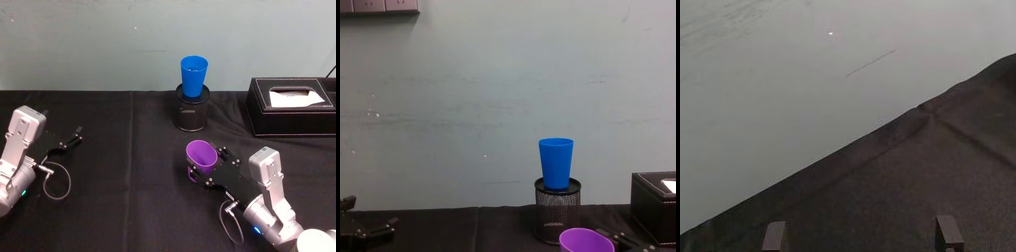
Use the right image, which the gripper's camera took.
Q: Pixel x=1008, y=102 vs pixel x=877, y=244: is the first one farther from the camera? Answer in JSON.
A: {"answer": true}
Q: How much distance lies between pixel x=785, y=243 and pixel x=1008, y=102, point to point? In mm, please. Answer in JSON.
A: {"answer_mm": 298}
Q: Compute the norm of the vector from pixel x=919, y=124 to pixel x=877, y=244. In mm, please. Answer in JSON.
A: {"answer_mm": 150}
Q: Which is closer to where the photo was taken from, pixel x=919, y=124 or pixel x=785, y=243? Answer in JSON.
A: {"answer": "pixel x=785, y=243"}
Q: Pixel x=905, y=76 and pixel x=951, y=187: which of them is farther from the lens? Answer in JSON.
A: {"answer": "pixel x=905, y=76"}
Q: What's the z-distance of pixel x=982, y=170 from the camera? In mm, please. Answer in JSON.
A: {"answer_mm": 327}
